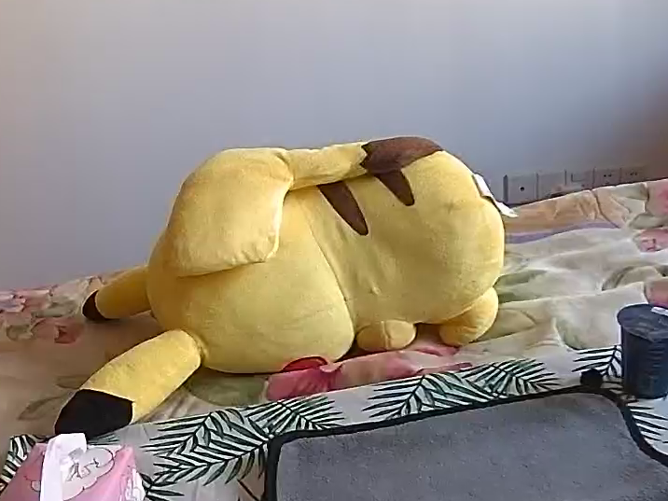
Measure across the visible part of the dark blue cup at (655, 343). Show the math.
Actual size ~ 8.1 cm
Edges: (655, 306), (655, 398)
Apparent size = 398 - 306 = 92 px
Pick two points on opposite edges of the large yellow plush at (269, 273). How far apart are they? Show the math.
Actual size ~ 23.0 cm
Edges: (239, 148), (293, 369)
Apparent size = sqrt((293 - 239)**2 + (369 - 148)**2) = 228 px
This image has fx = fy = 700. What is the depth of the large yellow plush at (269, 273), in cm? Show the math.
Distance from the camera = focal length * actual size / apparent size = 700 * 23.0 / 228 = 70.6 cm
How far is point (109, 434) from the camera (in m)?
0.59
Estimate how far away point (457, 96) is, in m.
1.62
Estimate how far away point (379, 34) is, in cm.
152.3
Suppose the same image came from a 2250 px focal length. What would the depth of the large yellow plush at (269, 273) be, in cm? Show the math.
Distance from the camera = focal length * actual size / apparent size = 2250 * 23.0 / 228 = 227.0 cm
